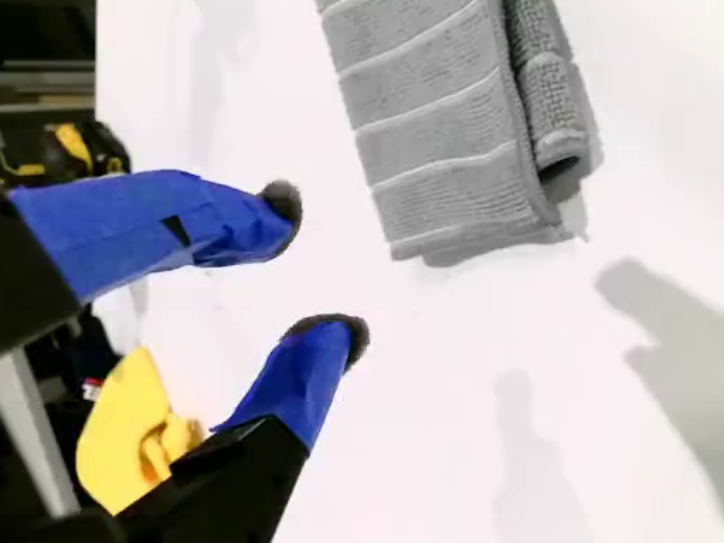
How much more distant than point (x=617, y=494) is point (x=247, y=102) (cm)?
approx. 17.9 centimeters
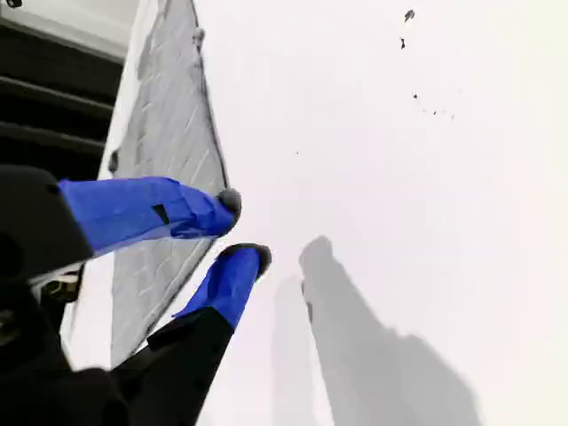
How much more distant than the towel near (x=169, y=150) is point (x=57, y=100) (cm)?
approx. 229.8 centimeters
